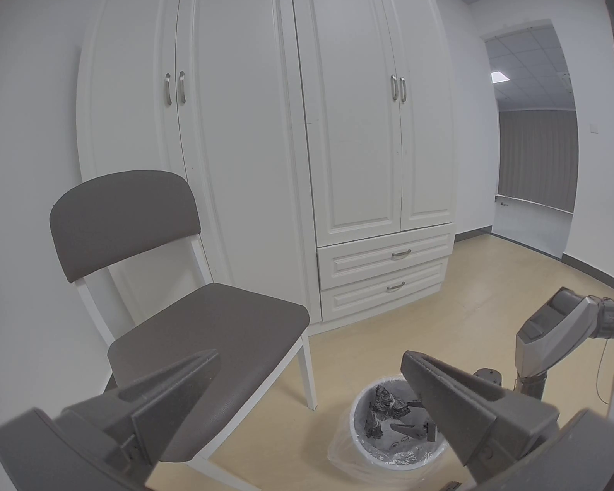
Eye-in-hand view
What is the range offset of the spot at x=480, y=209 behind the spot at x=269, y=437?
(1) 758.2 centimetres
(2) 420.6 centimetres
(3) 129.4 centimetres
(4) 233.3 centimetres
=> 3
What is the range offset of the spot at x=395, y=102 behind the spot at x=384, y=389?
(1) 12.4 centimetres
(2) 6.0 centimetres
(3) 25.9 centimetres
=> 3
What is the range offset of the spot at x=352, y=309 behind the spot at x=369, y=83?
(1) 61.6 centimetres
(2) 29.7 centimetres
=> 2
